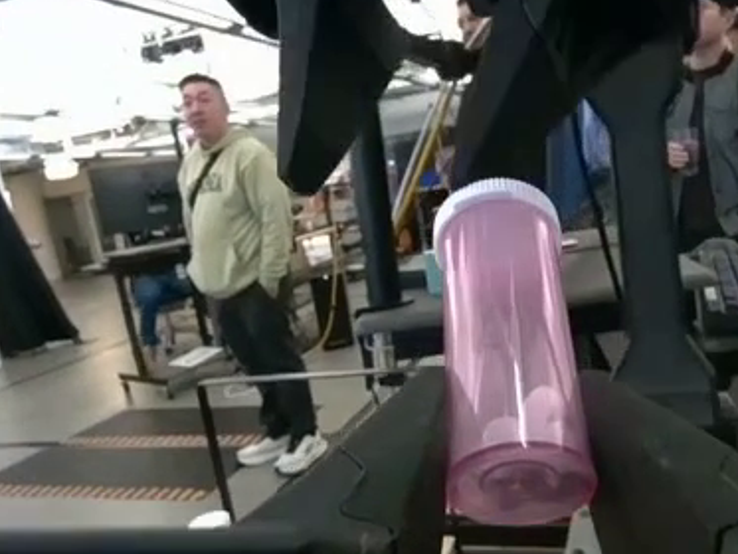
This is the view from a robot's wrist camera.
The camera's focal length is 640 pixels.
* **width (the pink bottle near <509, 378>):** 2 centimetres
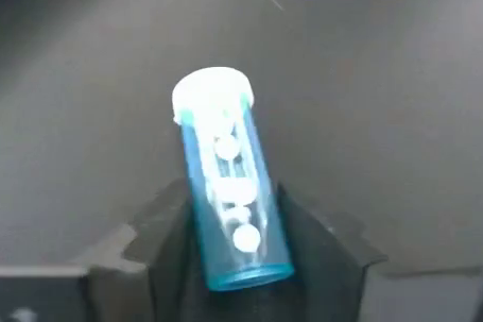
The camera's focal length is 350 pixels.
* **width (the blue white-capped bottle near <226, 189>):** 2 centimetres
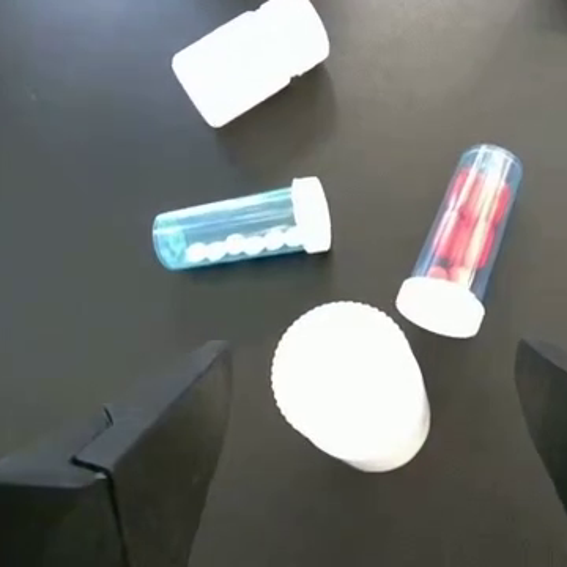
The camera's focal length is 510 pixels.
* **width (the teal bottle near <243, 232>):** 2 centimetres
